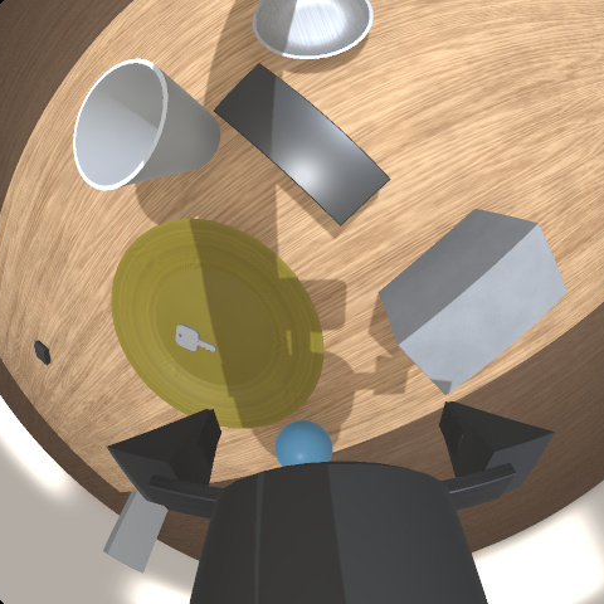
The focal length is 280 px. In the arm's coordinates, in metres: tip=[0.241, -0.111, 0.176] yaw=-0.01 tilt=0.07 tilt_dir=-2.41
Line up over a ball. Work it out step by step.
Ball: pixel (302, 443)
Where the gripper would land: (334, 300)
Error right in the image ~ -0.035 m
Error up in the image ~ -0.140 m
Image right, in the arm's axes = (cos(yaw), sin(yaw)) = (cos(-0.01), sin(-0.01)) = (1.000, -0.010)
Image up, in the arm's axes = (-sin(yaw), cos(yaw)) = (0.010, 1.000)
Move = error right * image right + error up * image up = -0.035 * (1.000, -0.010) + (-0.140) * (0.010, 1.000) = (-0.036, -0.140) m
Target = tip + move = (0.241, -0.111) + (-0.036, -0.140) = (0.205, -0.251) m
Distance to move = sqrt((-0.036)**2 + (-0.140)**2) = 0.145 m
Lined up before the move (within 0.02 m)? 0.145 >= 0.02, so no
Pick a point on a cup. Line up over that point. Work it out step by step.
Cup: pixel (134, 126)
Where the gripper would land: (334, 300)
Error right in the image ~ -0.153 m
Error up in the image ~ 0.167 m
Image right, in the arm's axes = (cos(yaw), sin(yaw)) = (cos(-0.01), sin(-0.01)) = (1.000, -0.010)
Image up, in the arm's axes = (-sin(yaw), cos(yaw)) = (0.010, 1.000)
Move = error right * image right + error up * image up = -0.153 * (1.000, -0.010) + 0.167 * (0.010, 1.000) = (-0.151, 0.169) m
Target = tip + move = (0.241, -0.111) + (-0.151, 0.169) = (0.090, 0.058) m
Distance to move = sqrt((-0.151)**2 + 0.169**2) = 0.227 m
Lined up before the move (within 0.02 m)? 0.227 >= 0.02, so no
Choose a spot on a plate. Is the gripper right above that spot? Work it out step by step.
Plate: pixel (225, 313)
Where the gripper would land: (334, 300)
Error right in the image ~ -0.105 m
Error up in the image ~ -0.012 m
Image right, in the arm's axes = (cos(yaw), sin(yaw)) = (cos(-0.01), sin(-0.01)) = (1.000, -0.010)
Image up, in the arm's axes = (-sin(yaw), cos(yaw)) = (0.010, 1.000)
Move = error right * image right + error up * image up = -0.105 * (1.000, -0.010) + (-0.012) * (0.010, 1.000) = (-0.105, -0.011) m
Target = tip + move = (0.241, -0.111) + (-0.105, -0.011) = (0.136, -0.122) m
Distance to move = sqrt((-0.105)**2 + (-0.011)**2) = 0.106 m
Lined up (within 0.02 m)? 0.106 >= 0.02, so no
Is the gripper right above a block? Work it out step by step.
Block: pixel (472, 296)
Where the gripper would land: (334, 300)
Error right in the image ~ 0.083 m
Error up in the image ~ 0.040 m
Image right, in the arm's axes = (cos(yaw), sin(yaw)) = (cos(-0.01), sin(-0.01)) = (1.000, -0.010)
Image up, in the arm's axes = (-sin(yaw), cos(yaw)) = (0.010, 1.000)
Move = error right * image right + error up * image up = 0.083 * (1.000, -0.010) + 0.040 * (0.010, 1.000) = (0.083, 0.039) m
Target = tip + move = (0.241, -0.111) + (0.083, 0.039) = (0.324, -0.072) m
Distance to move = sqrt(0.083**2 + 0.039**2) = 0.092 m
Lined up (within 0.02 m)? 0.092 >= 0.02, so no
